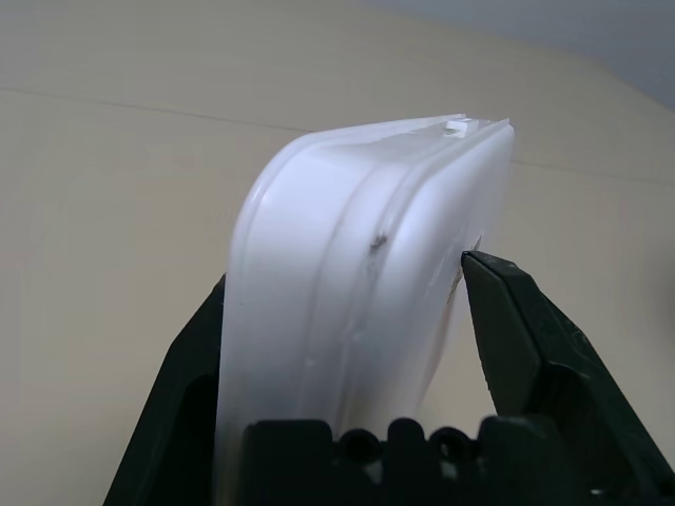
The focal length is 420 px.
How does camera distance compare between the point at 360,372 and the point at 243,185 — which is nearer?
the point at 360,372

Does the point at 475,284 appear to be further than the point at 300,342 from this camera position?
Yes

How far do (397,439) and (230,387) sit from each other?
3.4 centimetres

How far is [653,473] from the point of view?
2.36 inches

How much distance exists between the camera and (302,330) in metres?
0.078

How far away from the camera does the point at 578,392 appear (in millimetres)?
73

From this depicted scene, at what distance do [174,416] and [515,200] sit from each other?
0.339 m

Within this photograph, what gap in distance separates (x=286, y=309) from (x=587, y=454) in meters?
0.057

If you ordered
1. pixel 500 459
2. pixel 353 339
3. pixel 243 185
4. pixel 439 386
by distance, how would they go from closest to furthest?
1. pixel 500 459
2. pixel 353 339
3. pixel 439 386
4. pixel 243 185

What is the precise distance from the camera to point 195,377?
75 millimetres

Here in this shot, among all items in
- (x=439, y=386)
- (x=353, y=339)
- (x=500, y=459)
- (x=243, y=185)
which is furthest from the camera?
(x=243, y=185)

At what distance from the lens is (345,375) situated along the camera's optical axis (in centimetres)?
8.2

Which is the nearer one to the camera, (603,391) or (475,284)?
(603,391)

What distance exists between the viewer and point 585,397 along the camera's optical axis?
7.1 cm

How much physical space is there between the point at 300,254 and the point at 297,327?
0.014m

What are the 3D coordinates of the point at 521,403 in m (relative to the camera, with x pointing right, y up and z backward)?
(0.035, -0.029, -0.080)

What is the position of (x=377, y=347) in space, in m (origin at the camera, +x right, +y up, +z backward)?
(0.008, -0.018, -0.083)

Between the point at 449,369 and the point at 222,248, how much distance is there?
139 millimetres

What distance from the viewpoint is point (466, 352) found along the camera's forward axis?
220mm

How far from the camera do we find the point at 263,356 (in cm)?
7.9

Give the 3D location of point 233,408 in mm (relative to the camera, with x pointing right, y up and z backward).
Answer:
(-20, -29, -79)

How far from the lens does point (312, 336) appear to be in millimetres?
79

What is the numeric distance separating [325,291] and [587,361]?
5.0 cm
